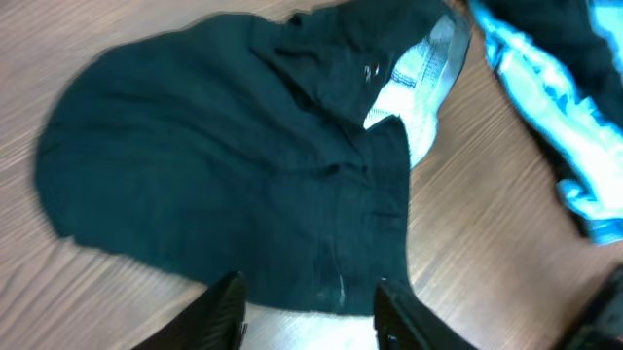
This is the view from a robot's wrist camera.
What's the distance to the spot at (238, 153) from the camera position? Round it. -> It's 14 in away.
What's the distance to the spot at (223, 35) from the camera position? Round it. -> It's 14 in away.
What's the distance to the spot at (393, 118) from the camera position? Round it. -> It's 14 in away.
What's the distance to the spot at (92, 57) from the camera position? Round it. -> It's 14 in away.
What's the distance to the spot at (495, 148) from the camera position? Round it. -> It's 18 in away.
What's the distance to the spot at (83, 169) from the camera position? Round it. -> It's 13 in away.
